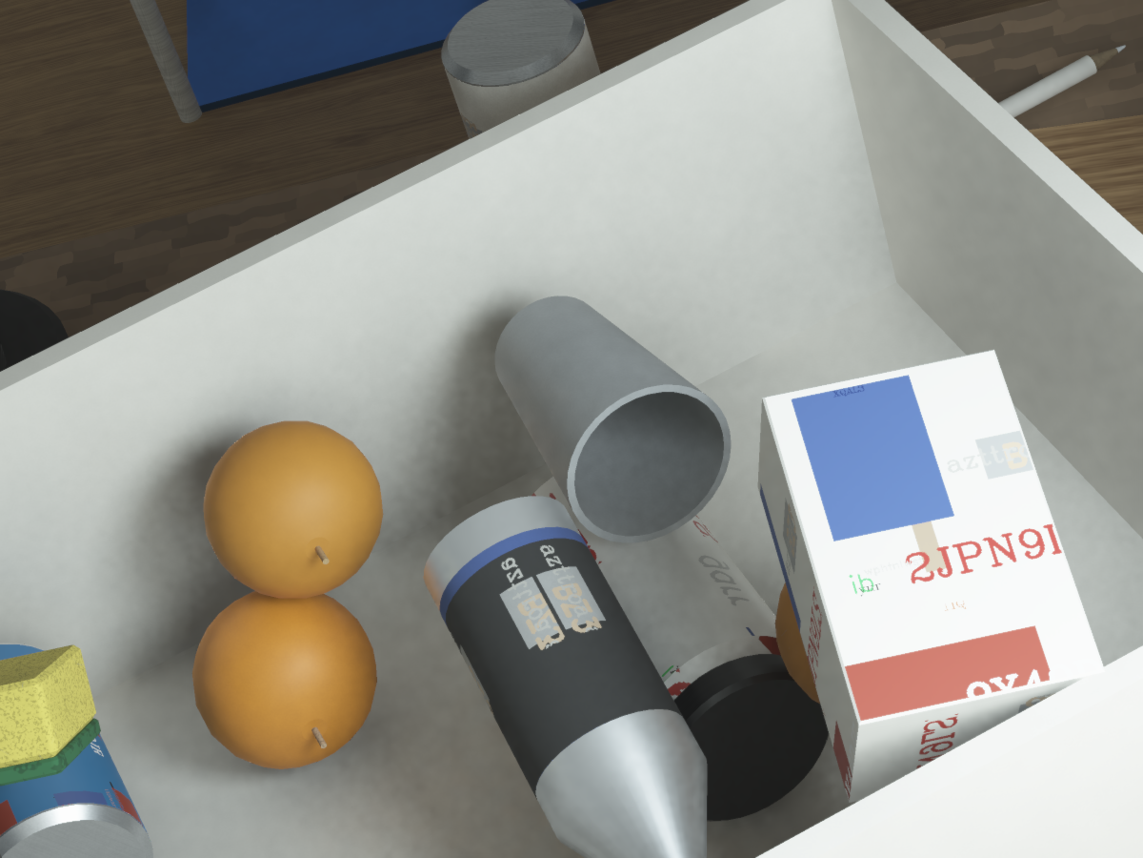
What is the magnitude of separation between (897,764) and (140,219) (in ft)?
6.10

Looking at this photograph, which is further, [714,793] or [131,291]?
[131,291]

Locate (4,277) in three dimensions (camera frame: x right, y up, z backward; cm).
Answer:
(-28.6, 7.6, -150.7)

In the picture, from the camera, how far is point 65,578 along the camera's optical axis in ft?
4.02

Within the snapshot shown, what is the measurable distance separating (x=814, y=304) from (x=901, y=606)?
0.40 m

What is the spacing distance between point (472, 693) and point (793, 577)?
26.0 cm

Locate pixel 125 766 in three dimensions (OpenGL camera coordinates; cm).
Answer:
(-18.4, -13.9, -123.5)

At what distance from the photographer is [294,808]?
1195mm

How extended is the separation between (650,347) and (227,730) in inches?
10.09

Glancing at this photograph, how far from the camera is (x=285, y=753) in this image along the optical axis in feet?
3.86

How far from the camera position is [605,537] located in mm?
1137

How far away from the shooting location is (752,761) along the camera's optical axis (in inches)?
43.77

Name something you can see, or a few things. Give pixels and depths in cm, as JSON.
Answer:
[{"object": "box", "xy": [918, 561], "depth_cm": 94.6}, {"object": "pen", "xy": [1057, 82], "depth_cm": 139.5}]

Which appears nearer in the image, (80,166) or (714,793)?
(714,793)

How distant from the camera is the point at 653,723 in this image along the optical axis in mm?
1047

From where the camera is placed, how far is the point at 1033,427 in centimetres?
124.5

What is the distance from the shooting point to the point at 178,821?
47.48 inches

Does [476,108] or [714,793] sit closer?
[714,793]
